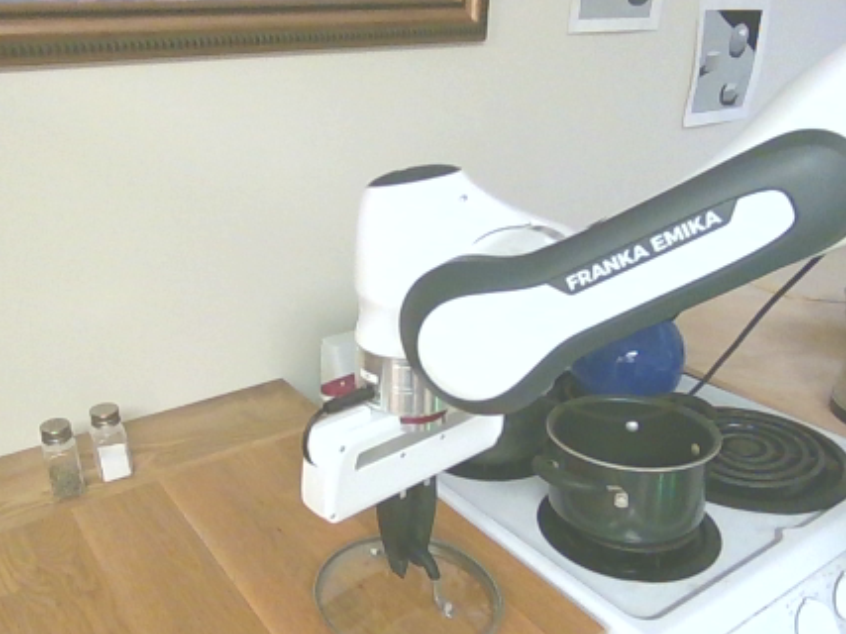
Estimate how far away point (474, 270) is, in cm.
45.9
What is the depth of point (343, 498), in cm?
60.4
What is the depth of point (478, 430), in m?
0.685
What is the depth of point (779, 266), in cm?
40.1
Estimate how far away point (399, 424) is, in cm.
61.8
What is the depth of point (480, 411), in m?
0.482
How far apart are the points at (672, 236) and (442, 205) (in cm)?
17.5
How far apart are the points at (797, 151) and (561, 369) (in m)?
0.159
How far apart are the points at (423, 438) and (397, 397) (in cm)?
6.6
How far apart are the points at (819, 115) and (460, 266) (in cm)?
19.3
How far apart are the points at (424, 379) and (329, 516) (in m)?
0.168
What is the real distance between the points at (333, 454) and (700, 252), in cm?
28.8
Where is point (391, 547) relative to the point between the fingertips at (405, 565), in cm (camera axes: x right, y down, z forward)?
-1.3, -2.0, -1.7
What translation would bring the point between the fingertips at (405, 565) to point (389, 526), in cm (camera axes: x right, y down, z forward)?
-1.6, -4.2, -3.2
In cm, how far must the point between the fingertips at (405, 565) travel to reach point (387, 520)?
6.1
